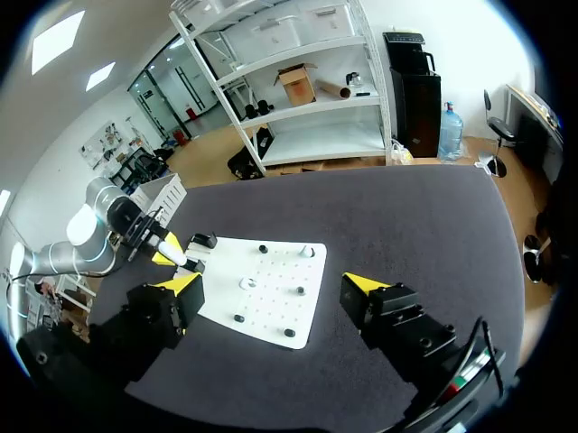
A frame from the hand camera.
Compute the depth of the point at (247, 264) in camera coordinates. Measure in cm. Roughly 31.1 centimeters.
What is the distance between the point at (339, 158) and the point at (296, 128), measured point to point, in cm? Roughly 58.8 centimeters.
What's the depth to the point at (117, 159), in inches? Roughly 125.3 inches.
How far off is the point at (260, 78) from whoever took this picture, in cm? Roughly 144.5 centimeters.
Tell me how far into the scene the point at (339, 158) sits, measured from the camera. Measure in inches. Roughly 62.3 inches.
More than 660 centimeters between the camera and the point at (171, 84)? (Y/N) N.
